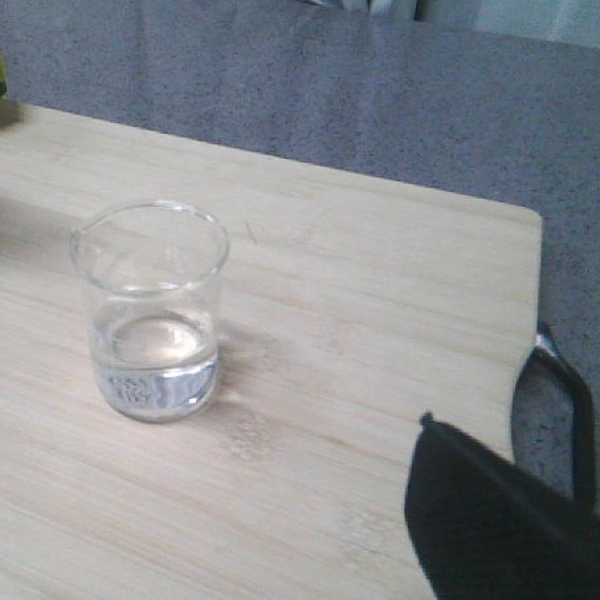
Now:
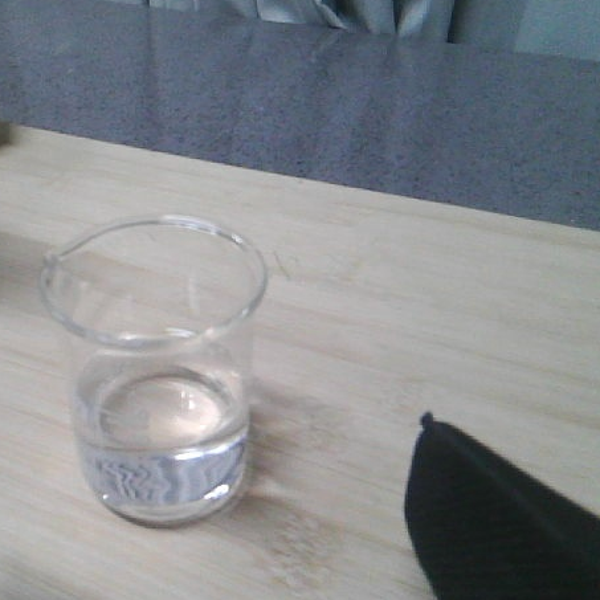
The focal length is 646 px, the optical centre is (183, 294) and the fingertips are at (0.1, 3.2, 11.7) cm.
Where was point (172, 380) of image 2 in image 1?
[162, 320]
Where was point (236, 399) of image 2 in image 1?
[208, 333]
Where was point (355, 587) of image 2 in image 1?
[288, 459]
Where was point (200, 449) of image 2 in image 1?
[181, 369]
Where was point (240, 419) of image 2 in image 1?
[210, 347]
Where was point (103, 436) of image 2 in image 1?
[115, 357]
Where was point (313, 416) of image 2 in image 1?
[266, 347]
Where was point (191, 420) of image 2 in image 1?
[175, 348]
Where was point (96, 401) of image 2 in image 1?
[108, 334]
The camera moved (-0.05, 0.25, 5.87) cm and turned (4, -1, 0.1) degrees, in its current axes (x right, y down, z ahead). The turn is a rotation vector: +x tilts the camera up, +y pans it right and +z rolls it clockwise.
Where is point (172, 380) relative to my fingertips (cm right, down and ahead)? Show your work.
In image 1: (162, 320)
Lens distortion: small
Corrected for the turn = (162, 320) rotated by (-4, 1, -0.1) degrees = (173, 365)
Disparity in y = 365 - 380 = -15 px
Pixels from centre = 365 - 294 = 71 px
Depth = (focal length · move down - pixels from centre · move ahead) / disparity = (646 · 0.25 - 71 · 5.87) / (-15) = (161.5 - 416.77) / (-15) = -255.27 / (-15) = 17.0 cm
Right of the camera = (x - centre x) · depth / focal length = (172 - 183) · 17.0 / 646 = -0.3 cm
Down from the camera = (y - centre y) · depth / focal length = (380 - 294) · 17.0 / 646 = 2.3 cm
Offset = (right, down, depth) - fingertips = (-0.3, 2.3, 17.0) - (0.1, 3.2, 11.7) = (-0.4, -0.9, 5.3) cm
Between the fingers? no
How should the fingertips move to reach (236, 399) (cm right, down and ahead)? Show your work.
In image 1: (208, 333)
Lens distortion: small
Corrected for the turn = (208, 333) rotated by (-4, 1, -0.1) degrees = (220, 379)
Disparity in y = 379 - 399 = -20 px
Pixels from centre = 379 - 294 = 85 px
Depth = (focal length · move down - pixels from centre · move ahead) / disparity = (646 · 0.25 - 85 · 5.87) / (-20) = (161.5 - 498.95) / (-20) = -337.45 / (-20) = 16.9 cm
Right of the camera = (x - centre x) · depth / focal length = (236 - 183) · 16.9 / 646 = 1.4 cm
Down from the camera = (y - centre y) · depth / focal length = (399 - 294) · 16.9 / 646 = 2.7 cm
Offset = (right, down, depth) - fingertips = (1.4, 2.7, 16.9) - (0.1, 3.2, 11.7) = (1.3, -0.5, 5.2) cm
Between the fingers? no
